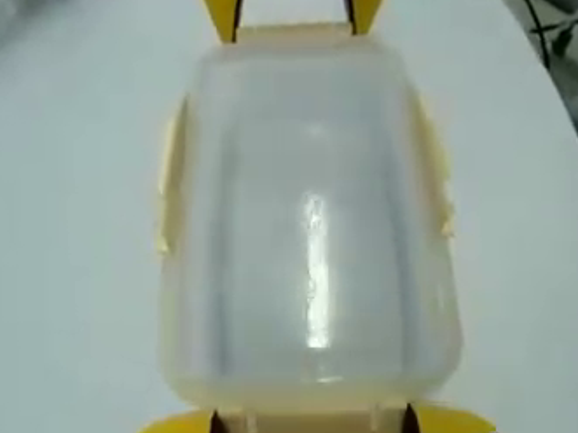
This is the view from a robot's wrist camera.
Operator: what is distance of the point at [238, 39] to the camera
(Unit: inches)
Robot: The point at [238, 39] sits about 7.4 inches away.
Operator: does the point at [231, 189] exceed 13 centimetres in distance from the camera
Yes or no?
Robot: yes
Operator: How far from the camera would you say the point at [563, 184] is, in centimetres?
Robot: Depth: 20.8 centimetres.
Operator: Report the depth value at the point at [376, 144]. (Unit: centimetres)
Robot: The camera is 22.0 centimetres from the point at [376, 144].
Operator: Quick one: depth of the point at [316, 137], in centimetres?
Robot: That's 22.5 centimetres.
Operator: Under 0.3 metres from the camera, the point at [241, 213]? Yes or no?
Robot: yes
